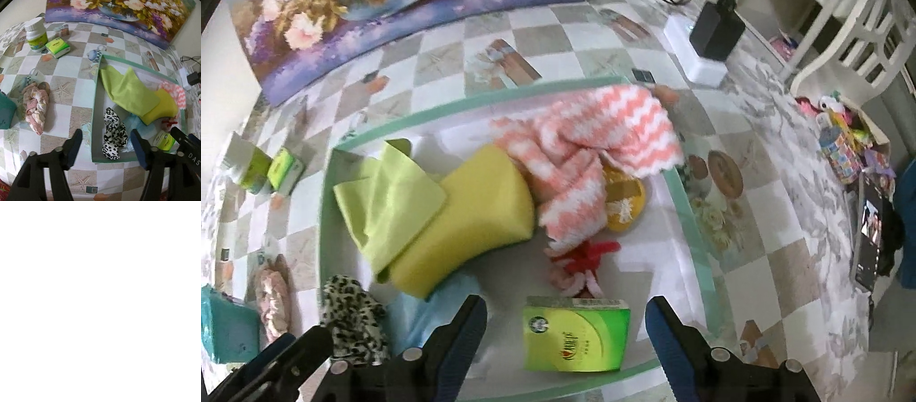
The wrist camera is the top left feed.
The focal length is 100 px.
Can you tell if the point at (45,143) is closer to the camera than the lime cloth at (128,89)?
(1) Yes
(2) No
1
Give the 3D distance separating the lime cloth at (128,89) and the checked table covering at (69,74).
(1) 14.1 cm
(2) 79.0 cm
(3) 44.5 cm
(4) 25.0 cm
1
Next: the point at (133,156) or the point at (82,68), which is closer to the camera?
(1) the point at (82,68)
(2) the point at (133,156)
2
For this image, determine the depth of the checked table covering at (69,74).
(1) 21.1 cm
(2) 14.4 cm
1
Measured from the camera, is the point at (142,40) farther than the point at (76,166)?
(1) Yes
(2) No
1
Camera-to-point at (88,129) range?
(1) 72.6 cm
(2) 18.4 cm
(3) 144.0 cm
(4) 36.6 cm
2
depth of the point at (108,172)
(1) 9.6 cm
(2) 15.9 cm
(3) 5.8 cm
2
Between the point at (108,172) and the point at (82,68), what's the distance?
(1) 24.9 cm
(2) 12.3 cm
1
